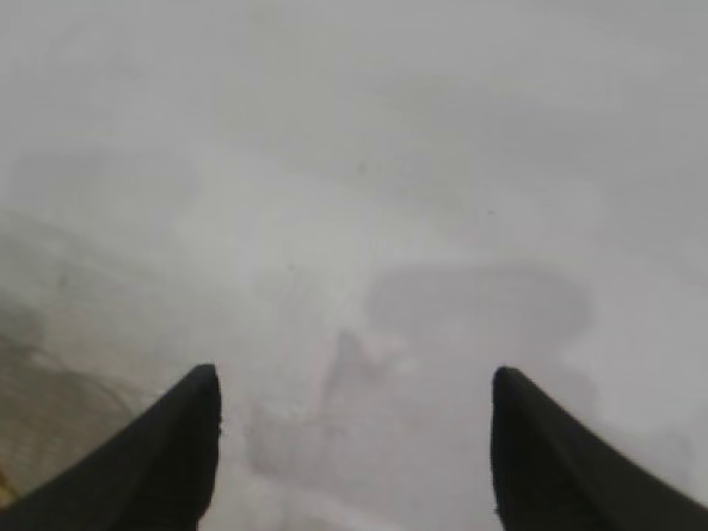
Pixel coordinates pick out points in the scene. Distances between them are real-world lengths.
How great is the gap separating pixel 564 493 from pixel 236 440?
174mm

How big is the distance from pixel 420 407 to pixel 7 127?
224 mm

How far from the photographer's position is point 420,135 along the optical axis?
0.804 feet

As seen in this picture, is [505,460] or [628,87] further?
[628,87]

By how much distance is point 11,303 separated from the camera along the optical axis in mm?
268

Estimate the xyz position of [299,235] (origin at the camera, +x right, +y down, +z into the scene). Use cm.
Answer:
(-2.2, -1.2, 24.8)

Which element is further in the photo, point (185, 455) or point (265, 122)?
point (265, 122)

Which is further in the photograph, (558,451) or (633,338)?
(633,338)

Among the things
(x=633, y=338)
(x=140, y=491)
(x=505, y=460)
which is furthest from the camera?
(x=633, y=338)

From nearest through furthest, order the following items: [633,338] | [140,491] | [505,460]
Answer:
[140,491]
[505,460]
[633,338]

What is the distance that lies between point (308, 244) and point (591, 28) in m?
0.140

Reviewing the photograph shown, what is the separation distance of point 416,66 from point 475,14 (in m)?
0.032

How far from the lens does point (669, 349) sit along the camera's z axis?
0.706ft

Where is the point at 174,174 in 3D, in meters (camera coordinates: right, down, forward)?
(-0.077, -0.039, 0.264)

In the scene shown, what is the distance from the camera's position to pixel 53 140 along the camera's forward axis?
0.912ft

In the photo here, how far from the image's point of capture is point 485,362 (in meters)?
0.227

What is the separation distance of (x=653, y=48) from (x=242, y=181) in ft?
0.556

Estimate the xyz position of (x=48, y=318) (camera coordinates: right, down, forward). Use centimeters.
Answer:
(-13.0, 2.2, 26.4)

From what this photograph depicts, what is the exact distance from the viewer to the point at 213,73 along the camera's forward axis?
0.879 feet

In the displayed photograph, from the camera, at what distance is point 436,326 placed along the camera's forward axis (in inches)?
9.13

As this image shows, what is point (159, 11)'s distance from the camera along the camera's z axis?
0.914 feet

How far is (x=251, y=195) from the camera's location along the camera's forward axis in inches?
10.05

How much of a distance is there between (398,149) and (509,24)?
0.067 m
